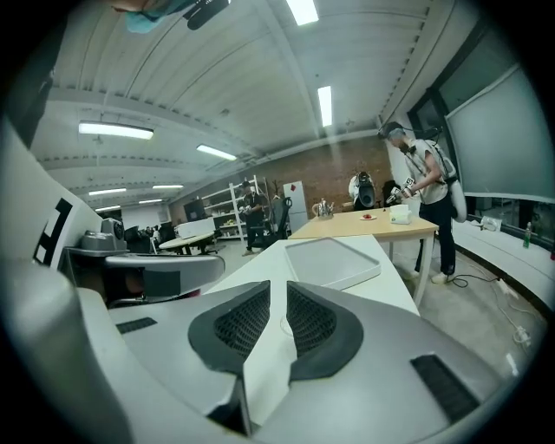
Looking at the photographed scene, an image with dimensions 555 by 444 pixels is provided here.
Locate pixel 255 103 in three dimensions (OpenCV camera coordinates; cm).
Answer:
(-40.5, -206.7, 186.8)

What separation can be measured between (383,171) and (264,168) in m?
3.683

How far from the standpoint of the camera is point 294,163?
152.39 inches

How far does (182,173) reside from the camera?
13.520 ft

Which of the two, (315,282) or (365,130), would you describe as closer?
(315,282)

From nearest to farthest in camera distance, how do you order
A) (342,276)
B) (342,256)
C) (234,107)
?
(342,276)
(342,256)
(234,107)

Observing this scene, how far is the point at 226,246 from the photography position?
12.736 feet

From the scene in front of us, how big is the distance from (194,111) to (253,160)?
2433mm

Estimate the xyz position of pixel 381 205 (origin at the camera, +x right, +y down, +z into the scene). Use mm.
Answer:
(2912, -381, 3105)

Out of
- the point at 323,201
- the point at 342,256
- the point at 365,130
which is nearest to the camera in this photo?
the point at 342,256

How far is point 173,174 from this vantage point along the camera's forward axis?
3935 millimetres

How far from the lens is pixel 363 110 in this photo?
86.16 inches

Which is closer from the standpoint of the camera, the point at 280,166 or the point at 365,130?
the point at 365,130

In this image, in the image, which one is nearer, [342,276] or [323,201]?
[342,276]

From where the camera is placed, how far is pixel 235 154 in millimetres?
3862

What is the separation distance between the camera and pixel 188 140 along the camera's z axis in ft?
7.815

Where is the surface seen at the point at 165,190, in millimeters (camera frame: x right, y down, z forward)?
(-4986, -1290, 4667)

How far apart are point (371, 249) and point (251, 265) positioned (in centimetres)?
54.5

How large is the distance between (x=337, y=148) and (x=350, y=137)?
48.3 cm

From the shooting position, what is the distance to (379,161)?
294.4 cm

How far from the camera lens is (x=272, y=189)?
14.097 ft

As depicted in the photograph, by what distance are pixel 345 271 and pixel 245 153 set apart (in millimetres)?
4407

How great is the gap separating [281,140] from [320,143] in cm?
112.8
